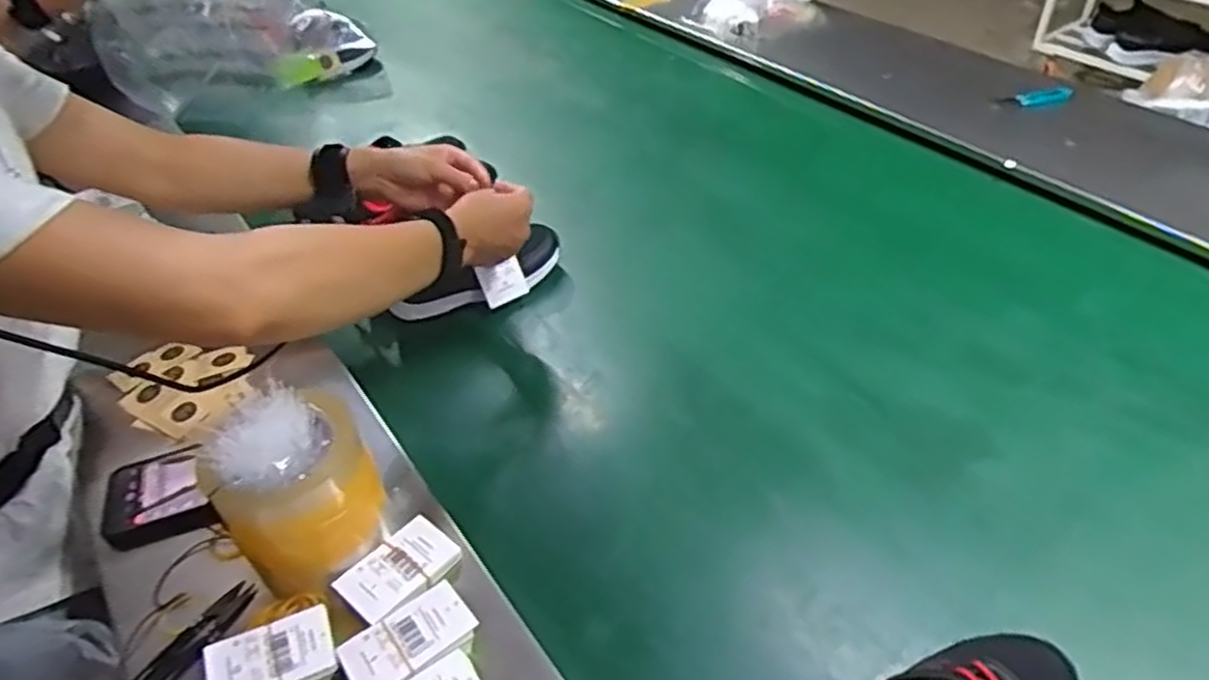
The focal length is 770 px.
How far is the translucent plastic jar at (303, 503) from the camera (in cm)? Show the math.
Edge pixels: (242, 401), (347, 567)
Real span ≈ 14.3 cm
Span in pixels = √((347 - 242)² + (567 - 401)²) = 196 px
Depth = focal length × real span / span in pixels = 770 × 14.3 / 196 = 56.2 cm
